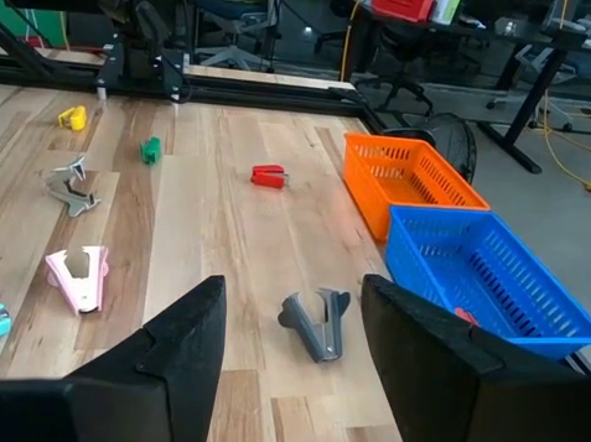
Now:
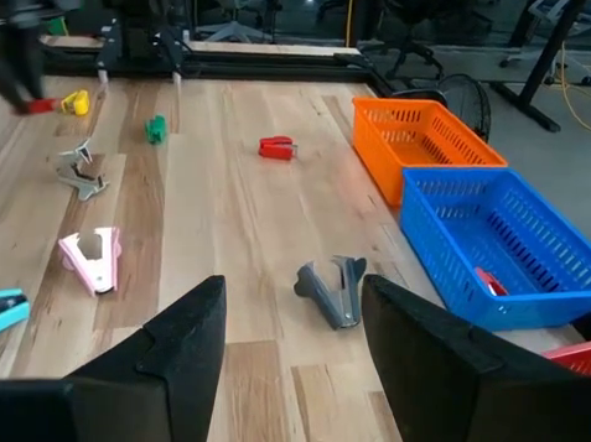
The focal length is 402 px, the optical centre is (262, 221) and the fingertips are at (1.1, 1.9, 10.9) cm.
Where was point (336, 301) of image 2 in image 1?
[319, 334]
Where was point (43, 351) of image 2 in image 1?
[22, 368]
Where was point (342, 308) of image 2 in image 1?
[324, 342]
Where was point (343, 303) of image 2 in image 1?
[326, 337]
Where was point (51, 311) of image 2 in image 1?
[32, 328]
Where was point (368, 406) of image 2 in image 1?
[345, 441]
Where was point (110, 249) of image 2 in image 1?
[97, 268]
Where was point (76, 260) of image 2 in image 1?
[61, 277]
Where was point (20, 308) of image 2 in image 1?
[1, 324]
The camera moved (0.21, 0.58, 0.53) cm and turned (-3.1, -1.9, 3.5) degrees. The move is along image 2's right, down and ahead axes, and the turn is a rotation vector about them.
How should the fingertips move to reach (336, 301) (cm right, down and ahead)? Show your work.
In image 1: (319, 334)
Lens distortion: small
Without the rotation = (319, 334) rotated by (3.1, 1.9, -3.5) degrees = (338, 307)
Shift in y = 307 − 301 = 6 px, too small to triangulate
Depth ≈ 29.3 cm
Right of the camera = (x − centre x) × depth ÷ focal length = (336 − 262) × 29.3 ÷ 402 = 5.4 cm
Down from the camera = (y − centre y) × depth ÷ focal length = (301 − 221) × 29.3 ÷ 402 = 5.8 cm
Offset = (right, down, depth) − fingertips = (5.4, 5.8, 29.3) − (1.1, 1.9, 10.9) = (4.3, 3.9, 18.4) cm
Between the fingers? no
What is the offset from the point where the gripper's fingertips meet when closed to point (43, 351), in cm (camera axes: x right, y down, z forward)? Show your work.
In image 1: (22, 368)
Lens distortion: small
Without the rotation = (22, 368) rotated by (3.1, 1.9, -3.5) degrees = (52, 355)
Shift in x = 52 − 43 = 9 px, too small to triangulate
Depth ≈ 26.0 cm
Right of the camera = (x − centre x) × depth ÷ focal length = (43 − 262) × 26.0 ÷ 402 = -14.2 cm
Down from the camera = (y − centre y) × depth ÷ focal length = (351 − 221) × 26.0 ÷ 402 = 8.4 cm
Offset = (right, down, depth) − fingertips = (-14.2, 8.4, 26.0) − (1.1, 1.9, 10.9) = (-15.3, 6.5, 15.1) cm
Between the fingers? no
